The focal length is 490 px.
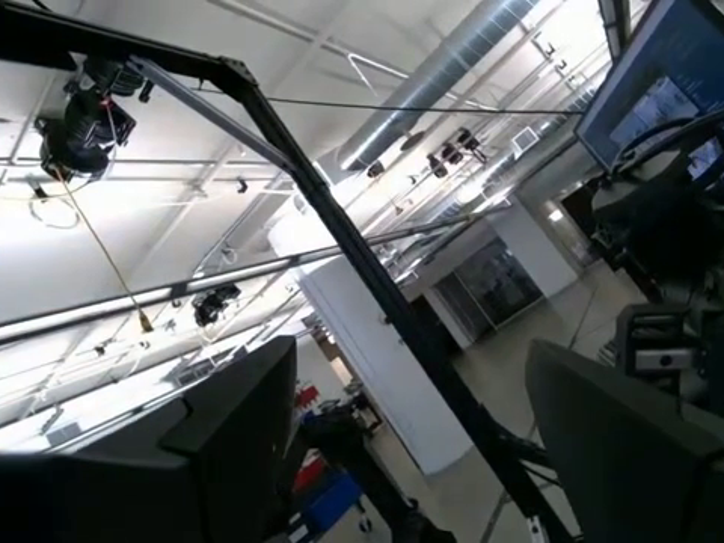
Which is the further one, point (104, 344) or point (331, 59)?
point (104, 344)

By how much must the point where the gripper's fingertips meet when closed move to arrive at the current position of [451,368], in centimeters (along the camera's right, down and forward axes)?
(13.6, 14.1, 69.6)

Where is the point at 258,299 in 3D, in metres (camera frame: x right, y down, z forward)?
(-1.171, 0.319, 5.599)

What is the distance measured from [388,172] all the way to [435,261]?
4.005 ft

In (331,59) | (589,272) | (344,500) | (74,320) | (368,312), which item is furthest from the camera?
(589,272)

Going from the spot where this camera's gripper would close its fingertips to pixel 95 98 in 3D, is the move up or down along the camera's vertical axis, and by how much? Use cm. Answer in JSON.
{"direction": "up", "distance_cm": 86.2}

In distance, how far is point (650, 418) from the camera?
0.224 feet

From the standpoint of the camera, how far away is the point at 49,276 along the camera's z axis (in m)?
3.59

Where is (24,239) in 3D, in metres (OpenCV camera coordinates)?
(-2.169, -0.208, 3.159)

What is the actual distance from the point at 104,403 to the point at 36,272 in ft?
7.14

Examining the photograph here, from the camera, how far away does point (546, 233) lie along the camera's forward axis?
16.872ft

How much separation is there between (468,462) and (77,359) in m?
3.68

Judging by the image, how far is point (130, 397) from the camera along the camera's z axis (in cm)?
523.3

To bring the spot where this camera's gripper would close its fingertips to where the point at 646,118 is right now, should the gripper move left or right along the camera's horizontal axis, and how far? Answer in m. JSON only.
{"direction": "right", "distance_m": 0.624}

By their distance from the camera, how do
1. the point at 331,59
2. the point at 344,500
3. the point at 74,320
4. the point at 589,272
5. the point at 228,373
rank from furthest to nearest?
1. the point at 589,272
2. the point at 344,500
3. the point at 331,59
4. the point at 74,320
5. the point at 228,373

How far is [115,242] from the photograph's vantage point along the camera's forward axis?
12.060ft

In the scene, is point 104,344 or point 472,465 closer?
point 472,465

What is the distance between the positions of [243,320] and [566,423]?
229.10 inches

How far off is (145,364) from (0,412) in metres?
1.30

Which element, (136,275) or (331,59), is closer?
(331,59)

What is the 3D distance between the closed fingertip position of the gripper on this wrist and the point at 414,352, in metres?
0.72

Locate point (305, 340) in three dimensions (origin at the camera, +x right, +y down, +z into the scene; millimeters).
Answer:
(-632, 772, 5529)

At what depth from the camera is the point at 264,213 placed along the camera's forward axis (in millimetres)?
4429

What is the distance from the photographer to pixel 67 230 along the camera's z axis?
330.8 centimetres

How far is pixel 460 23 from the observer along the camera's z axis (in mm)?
3457

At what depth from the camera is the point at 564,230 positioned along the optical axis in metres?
5.07

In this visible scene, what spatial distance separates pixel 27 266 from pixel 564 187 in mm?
4798
